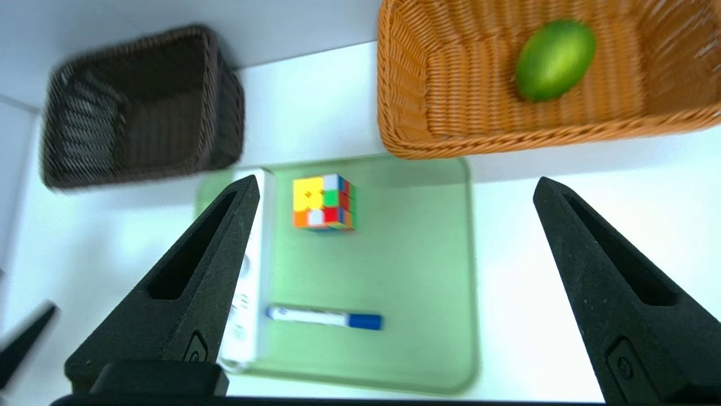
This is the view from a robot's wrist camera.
If you push the white power strip toward the centre of the photo, on which side of it are you, left or right?
Answer:
Left
If someone at the camera is told to take the leftmost of the two, which do they pick, the white power strip or the blue cap at [369, 322]?
Answer:
The white power strip
If objects were handed over in order from the top of the image to the bottom, which of the puzzle cube at [324, 193] or the white power strip would be handed over last?
Answer:
The white power strip
